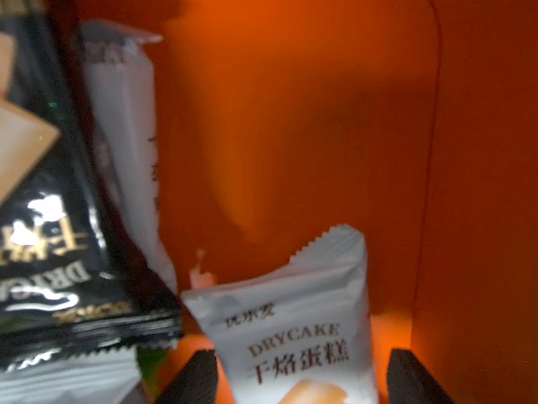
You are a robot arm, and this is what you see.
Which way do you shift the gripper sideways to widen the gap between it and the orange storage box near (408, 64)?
Left
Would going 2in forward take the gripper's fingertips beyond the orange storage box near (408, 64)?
Yes
